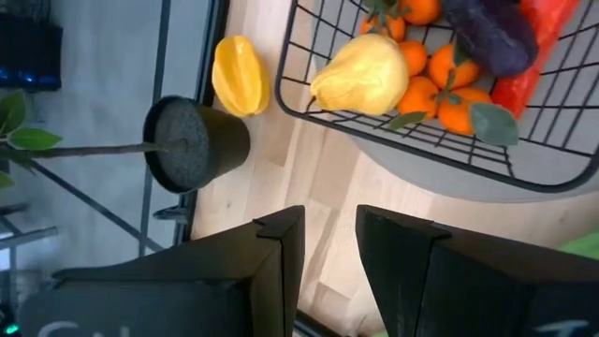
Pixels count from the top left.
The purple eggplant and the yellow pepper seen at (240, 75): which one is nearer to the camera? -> The purple eggplant.
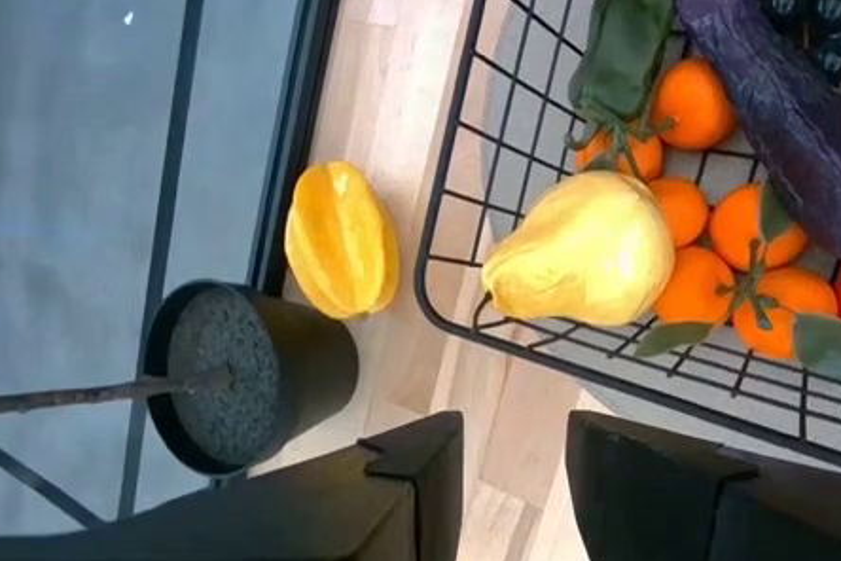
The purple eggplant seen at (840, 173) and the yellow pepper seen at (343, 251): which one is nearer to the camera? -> The purple eggplant.
